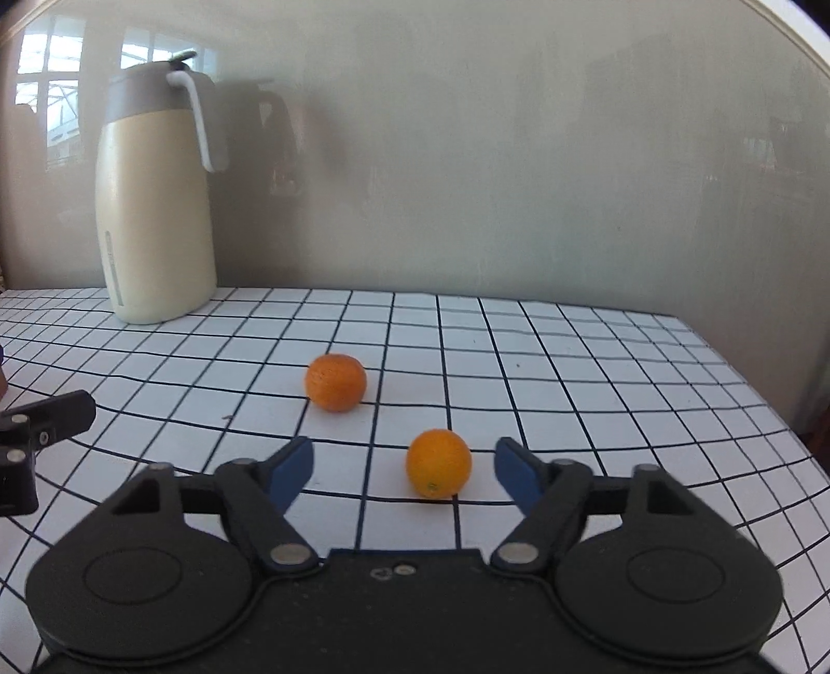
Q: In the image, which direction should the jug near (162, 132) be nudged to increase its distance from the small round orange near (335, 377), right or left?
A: left
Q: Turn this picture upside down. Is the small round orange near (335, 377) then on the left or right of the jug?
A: left
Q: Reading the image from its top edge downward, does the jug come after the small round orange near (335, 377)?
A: no
